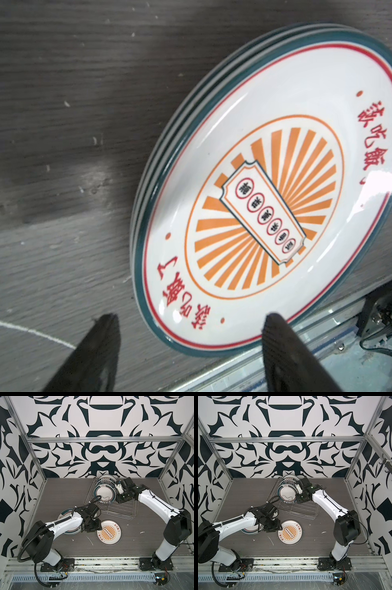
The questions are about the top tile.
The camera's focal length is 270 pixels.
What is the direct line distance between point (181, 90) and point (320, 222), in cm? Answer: 12.5 centimeters
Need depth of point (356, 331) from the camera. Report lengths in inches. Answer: 13.9 inches
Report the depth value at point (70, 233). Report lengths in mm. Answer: 126 millimeters
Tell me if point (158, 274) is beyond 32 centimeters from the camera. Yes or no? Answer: No
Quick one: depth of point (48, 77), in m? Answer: 0.094 meters
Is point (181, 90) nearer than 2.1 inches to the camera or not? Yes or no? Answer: No
